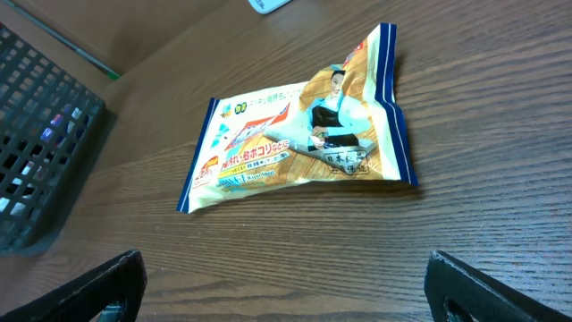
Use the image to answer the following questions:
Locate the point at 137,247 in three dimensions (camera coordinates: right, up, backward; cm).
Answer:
(-17.7, -10.6, -34.8)

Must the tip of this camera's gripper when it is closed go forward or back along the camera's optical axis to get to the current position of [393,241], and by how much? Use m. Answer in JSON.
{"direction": "forward", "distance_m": 0.079}

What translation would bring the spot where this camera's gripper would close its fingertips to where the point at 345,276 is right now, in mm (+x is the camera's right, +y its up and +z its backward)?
(39, -38, -86)

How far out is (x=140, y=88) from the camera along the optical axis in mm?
700

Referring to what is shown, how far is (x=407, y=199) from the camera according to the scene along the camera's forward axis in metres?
0.180

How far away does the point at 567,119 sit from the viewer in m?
0.151

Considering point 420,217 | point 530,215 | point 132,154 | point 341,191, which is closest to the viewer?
point 530,215

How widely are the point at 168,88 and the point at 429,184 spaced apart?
532 millimetres

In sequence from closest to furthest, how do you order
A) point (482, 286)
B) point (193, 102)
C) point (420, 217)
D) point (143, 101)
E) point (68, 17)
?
point (482, 286), point (420, 217), point (193, 102), point (143, 101), point (68, 17)

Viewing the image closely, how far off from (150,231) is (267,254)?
0.192m

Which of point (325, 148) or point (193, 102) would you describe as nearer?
point (325, 148)

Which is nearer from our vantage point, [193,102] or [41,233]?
[193,102]

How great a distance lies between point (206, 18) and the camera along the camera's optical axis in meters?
0.656

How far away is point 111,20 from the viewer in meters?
0.774

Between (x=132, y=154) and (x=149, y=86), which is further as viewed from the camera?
(x=149, y=86)

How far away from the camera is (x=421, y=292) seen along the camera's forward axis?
0.152 m

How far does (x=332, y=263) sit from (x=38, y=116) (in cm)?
62.8

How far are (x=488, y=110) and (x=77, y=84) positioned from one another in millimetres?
741

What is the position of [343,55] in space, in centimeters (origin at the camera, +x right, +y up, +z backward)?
(6.0, 10.5, -28.9)

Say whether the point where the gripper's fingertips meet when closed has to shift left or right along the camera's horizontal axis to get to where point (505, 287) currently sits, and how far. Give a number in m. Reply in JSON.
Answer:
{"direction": "right", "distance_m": 0.052}

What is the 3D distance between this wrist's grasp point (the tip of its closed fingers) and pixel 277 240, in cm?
13.4

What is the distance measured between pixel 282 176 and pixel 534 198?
0.142 m

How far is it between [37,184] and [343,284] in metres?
0.593

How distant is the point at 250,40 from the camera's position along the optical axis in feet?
1.449

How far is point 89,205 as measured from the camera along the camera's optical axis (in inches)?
20.51

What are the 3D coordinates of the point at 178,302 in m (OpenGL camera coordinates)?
(-0.095, -0.129, -0.260)

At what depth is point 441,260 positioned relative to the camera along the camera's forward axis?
8.5cm
